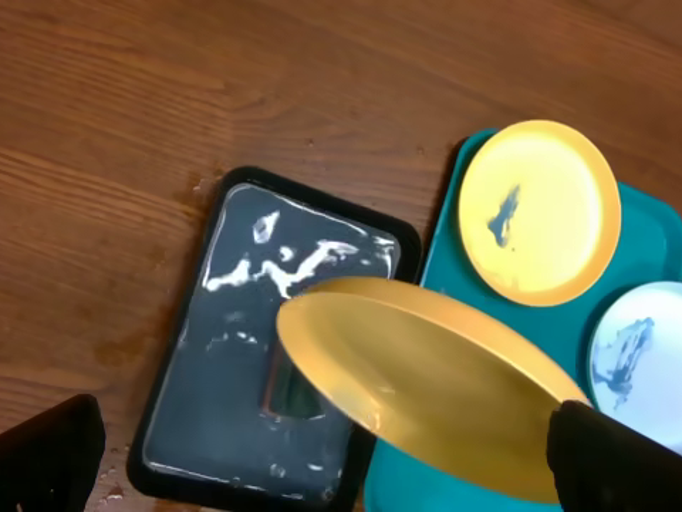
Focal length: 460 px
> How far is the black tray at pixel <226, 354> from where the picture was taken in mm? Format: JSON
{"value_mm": 397}
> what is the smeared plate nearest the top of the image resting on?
the teal tray
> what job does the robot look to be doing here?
It looks like it's washing dirty plates in a tray of water.
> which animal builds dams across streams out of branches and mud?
the beaver
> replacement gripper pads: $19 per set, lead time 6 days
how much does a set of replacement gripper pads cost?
A set of replacement gripper pads costs $19.
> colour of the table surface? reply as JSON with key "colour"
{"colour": "brown"}
